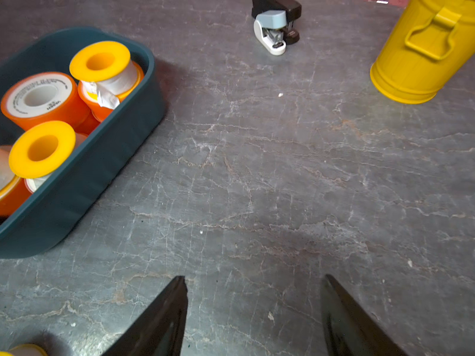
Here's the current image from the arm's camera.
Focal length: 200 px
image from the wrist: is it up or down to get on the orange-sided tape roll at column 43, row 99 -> up
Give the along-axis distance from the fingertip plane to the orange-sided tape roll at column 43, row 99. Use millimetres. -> 175
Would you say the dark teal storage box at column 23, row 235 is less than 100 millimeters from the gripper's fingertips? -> Nope
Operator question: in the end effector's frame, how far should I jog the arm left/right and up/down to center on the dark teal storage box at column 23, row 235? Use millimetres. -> left 184, then down 25
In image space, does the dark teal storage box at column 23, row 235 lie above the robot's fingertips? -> Yep
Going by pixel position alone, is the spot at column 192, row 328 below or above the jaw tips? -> Below
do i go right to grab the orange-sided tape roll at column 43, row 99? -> Nope
